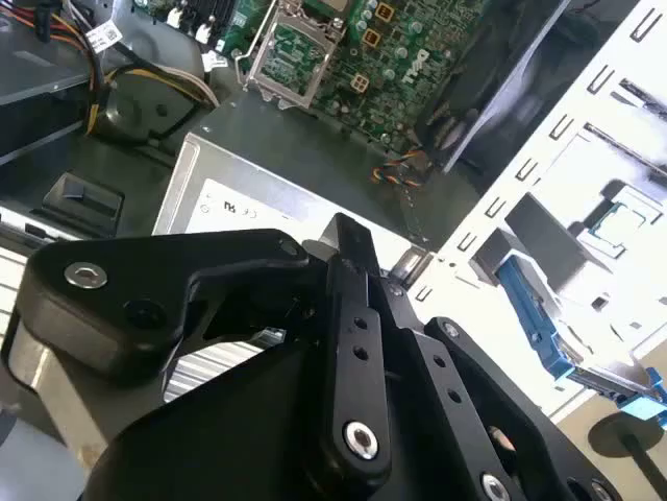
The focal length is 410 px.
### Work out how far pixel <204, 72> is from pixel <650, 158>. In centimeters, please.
approximately 37.9 cm

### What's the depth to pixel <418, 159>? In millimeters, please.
approximately 303 mm

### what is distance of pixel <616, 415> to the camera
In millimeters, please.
approximately 1881 mm

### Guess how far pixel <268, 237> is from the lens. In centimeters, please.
approximately 11.0 cm

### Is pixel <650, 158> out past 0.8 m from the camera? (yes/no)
no

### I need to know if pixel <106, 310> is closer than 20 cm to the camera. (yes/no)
yes

